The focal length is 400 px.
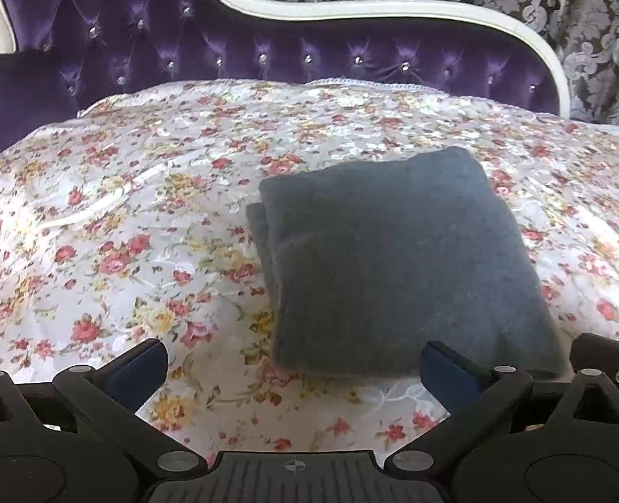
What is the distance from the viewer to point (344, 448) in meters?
0.193

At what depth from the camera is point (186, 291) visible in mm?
281

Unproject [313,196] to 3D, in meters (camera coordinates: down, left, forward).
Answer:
(-0.043, -0.003, 0.314)

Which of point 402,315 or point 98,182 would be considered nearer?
point 402,315

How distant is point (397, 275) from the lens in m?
0.235

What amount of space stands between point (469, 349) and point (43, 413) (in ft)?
0.633

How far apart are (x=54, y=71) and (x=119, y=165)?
15.15 inches

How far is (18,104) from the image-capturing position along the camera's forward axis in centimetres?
50.8

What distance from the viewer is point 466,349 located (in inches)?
7.72

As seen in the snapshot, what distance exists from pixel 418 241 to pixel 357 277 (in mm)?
60

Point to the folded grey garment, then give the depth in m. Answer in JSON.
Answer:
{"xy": [406, 264], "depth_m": 0.242}

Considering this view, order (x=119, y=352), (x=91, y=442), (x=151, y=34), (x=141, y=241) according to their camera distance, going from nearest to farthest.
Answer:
(x=91, y=442), (x=119, y=352), (x=141, y=241), (x=151, y=34)

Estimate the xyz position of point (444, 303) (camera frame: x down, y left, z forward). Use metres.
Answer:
(0.029, -0.077, 0.218)

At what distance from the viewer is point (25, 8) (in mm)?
496

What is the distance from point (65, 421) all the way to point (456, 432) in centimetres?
8.9

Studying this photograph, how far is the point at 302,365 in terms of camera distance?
7.70 inches

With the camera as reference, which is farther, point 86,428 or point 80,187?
point 80,187

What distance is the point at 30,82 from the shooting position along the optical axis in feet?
1.749
